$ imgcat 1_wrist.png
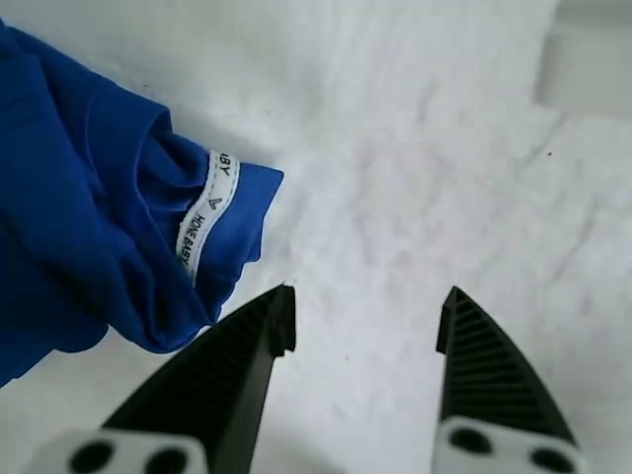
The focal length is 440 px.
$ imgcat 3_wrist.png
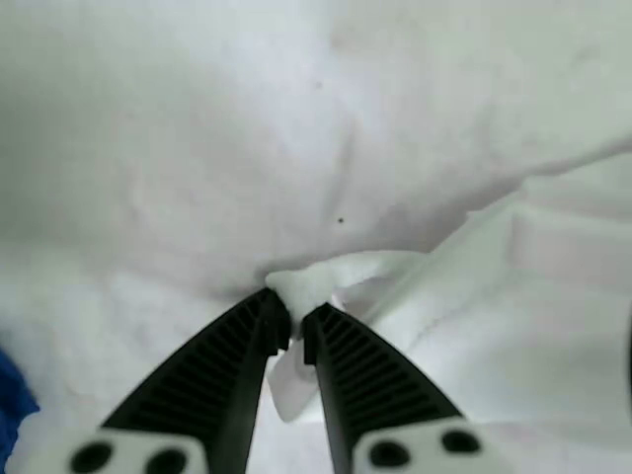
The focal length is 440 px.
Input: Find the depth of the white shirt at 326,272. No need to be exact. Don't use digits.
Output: thirteen centimetres
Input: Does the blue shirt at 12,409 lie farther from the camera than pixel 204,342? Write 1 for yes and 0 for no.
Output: 1
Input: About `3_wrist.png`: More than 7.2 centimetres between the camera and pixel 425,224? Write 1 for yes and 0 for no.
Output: 1
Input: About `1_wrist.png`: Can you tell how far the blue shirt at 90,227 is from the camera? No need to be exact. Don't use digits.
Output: fourteen centimetres
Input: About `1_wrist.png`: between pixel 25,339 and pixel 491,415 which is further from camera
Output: pixel 25,339
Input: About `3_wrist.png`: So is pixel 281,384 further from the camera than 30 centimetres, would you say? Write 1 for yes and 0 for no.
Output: 0
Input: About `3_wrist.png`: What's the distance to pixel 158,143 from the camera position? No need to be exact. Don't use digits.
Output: ten centimetres
